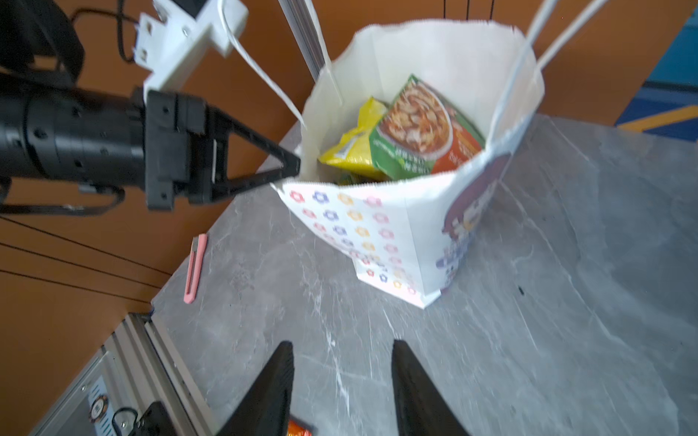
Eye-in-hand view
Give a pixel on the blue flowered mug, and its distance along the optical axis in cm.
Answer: I can't tell, because I don't see any blue flowered mug.
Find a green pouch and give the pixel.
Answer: (422, 126)
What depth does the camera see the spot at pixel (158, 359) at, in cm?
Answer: From the look of it, the spot at pixel (158, 359) is 48.6cm from the camera.
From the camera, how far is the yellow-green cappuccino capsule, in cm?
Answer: This image doesn't seem to have a yellow-green cappuccino capsule in it.
